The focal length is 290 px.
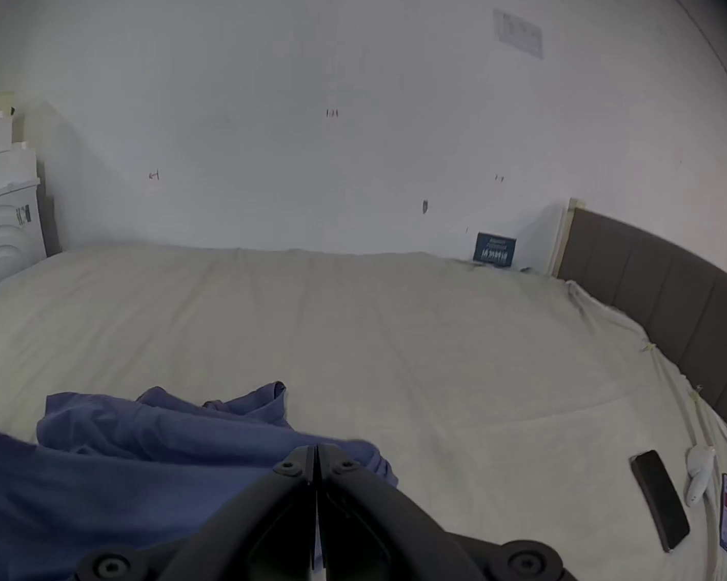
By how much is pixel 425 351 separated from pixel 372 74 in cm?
88.8

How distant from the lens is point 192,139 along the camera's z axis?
81.7 centimetres

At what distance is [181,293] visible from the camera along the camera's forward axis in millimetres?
529

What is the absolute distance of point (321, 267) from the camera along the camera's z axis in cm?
76.6

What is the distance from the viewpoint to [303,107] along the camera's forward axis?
32.78 inches

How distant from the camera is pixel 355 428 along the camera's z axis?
0.291m

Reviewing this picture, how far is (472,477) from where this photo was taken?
0.804ft

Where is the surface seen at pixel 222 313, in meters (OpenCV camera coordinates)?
(-0.248, 0.037, 0.475)

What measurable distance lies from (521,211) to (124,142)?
1543 millimetres

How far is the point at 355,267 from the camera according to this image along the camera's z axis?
802 mm

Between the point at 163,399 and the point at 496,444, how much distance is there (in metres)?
0.362

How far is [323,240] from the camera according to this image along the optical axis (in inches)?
39.59

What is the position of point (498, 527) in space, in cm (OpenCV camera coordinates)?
(13.6, 21.1, 19.3)

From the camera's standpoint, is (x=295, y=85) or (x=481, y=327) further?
(x=295, y=85)

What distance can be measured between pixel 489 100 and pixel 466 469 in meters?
1.119

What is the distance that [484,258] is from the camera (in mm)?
1091

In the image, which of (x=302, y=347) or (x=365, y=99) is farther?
(x=365, y=99)

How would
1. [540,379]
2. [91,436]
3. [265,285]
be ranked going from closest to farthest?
1. [91,436]
2. [540,379]
3. [265,285]

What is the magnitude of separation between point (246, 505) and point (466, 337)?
50.0cm

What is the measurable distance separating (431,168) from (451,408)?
2.765 feet

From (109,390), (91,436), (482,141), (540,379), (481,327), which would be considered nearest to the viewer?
(91,436)

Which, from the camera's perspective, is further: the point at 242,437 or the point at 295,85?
the point at 295,85

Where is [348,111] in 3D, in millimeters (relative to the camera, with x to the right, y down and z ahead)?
(-30, -591, 854)
